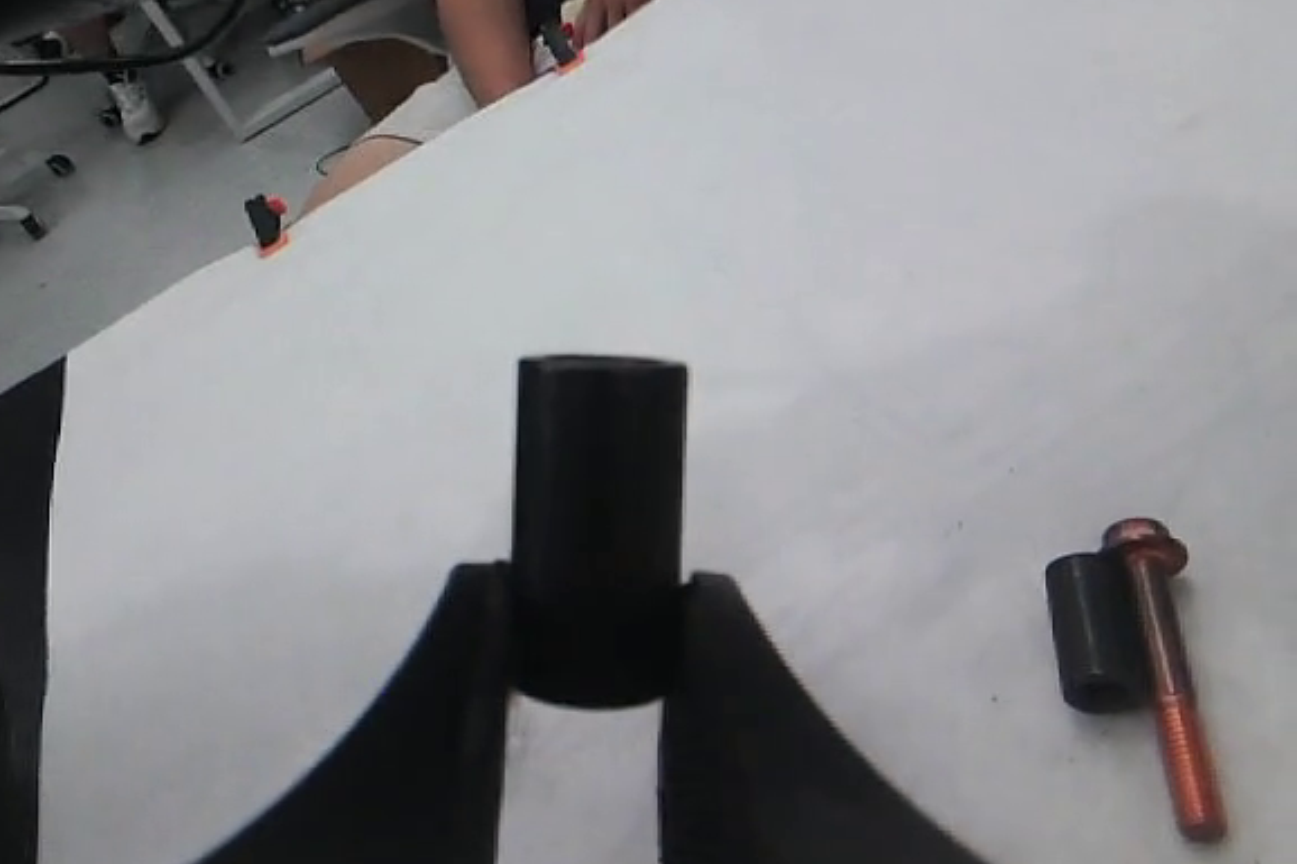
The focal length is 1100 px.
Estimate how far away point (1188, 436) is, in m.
0.30
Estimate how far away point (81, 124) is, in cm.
395.9
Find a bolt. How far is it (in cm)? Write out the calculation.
Position in the image: (1141, 541)
Opposite edges: (1137, 519), (1222, 838)
Span in pixels = √((1222 - 1137)² + (838 - 519)²) = 330 px
Physical span ≈ 7.4 cm
Distance from the camera = focal length · physical span / span in pixels = 1100 · 7.4 / 330 = 24.7 cm
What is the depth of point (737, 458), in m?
0.36
